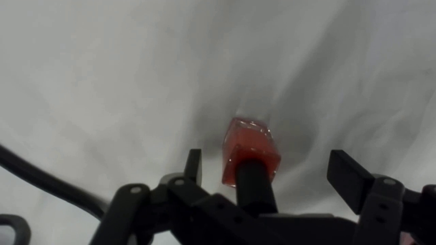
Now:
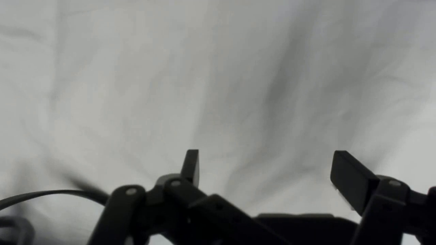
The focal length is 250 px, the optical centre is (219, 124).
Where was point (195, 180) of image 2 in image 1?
on the gripper
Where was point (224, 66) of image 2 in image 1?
[241, 16]
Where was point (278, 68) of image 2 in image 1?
[321, 35]
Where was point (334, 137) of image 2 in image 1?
[374, 152]
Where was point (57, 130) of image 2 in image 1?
out of view
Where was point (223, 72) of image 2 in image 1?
[237, 26]
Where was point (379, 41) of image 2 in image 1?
out of view
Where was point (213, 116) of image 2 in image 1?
[210, 92]
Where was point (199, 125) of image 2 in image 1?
[186, 101]
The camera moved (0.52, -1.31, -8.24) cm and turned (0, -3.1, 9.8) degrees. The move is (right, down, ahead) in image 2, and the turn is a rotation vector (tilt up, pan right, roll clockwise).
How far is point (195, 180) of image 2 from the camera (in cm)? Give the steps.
Same point in image 1: it moves with the camera, so can't triangulate
Estimated depth: about 13.5 cm
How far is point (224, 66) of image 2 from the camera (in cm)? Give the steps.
Same point in image 1: (241, 16)
Lens distortion: small
Corrected for the turn = (241, 16) rotated by (0, 3.1, -9.8) degrees = (236, 12)
Parallax in y = 12 - 66 = -54 px
Pixels from centre = 12 - 124 = -112 px
Depth = (focal length * move down - pixels from centre * move ahead) / parallax = (250 * (-1.31) - (-112) * (-8.24)) / (-54) = (-327.5 - 922.88) / (-54) = -1250.38 / (-54) = 23.2 cm
